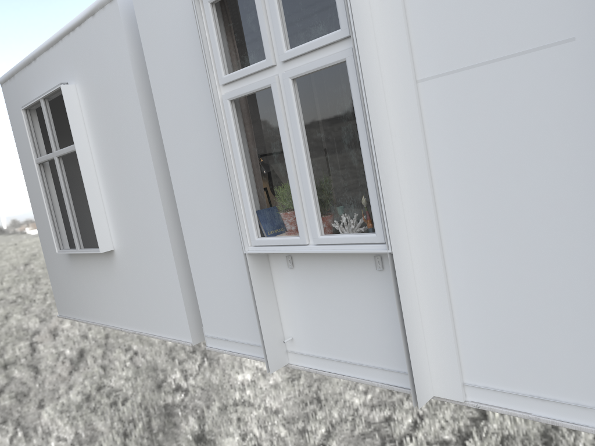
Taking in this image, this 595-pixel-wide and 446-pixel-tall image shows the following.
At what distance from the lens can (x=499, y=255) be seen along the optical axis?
224cm

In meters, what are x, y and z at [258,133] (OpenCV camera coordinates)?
(-0.22, -0.50, 2.95)

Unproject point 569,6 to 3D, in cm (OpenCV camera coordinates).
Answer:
(98, -78, 186)

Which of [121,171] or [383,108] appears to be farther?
[121,171]

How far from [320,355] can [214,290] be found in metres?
1.03

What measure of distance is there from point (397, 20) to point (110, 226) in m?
3.39

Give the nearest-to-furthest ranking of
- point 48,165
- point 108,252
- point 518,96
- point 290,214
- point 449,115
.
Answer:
point 518,96
point 449,115
point 290,214
point 108,252
point 48,165

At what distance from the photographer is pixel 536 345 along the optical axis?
221 centimetres

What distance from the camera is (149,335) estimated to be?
15.2 ft

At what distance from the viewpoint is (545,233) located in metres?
2.09

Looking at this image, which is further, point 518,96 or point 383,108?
point 383,108

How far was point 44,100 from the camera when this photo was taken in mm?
4899

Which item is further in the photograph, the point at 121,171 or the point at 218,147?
the point at 121,171

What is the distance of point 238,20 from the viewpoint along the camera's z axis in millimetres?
2858

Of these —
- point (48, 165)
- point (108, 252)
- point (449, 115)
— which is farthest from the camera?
point (48, 165)

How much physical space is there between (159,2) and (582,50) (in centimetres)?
270

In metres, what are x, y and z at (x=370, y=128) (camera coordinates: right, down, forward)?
(0.33, -0.42, 2.35)

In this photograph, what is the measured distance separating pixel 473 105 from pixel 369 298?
1.16 metres

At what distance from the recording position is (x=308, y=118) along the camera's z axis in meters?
2.66

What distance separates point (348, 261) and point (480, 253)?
76 cm

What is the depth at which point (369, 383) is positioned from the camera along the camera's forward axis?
2.90 m

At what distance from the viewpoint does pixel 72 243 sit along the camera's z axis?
20.7ft

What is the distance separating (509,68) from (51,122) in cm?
430
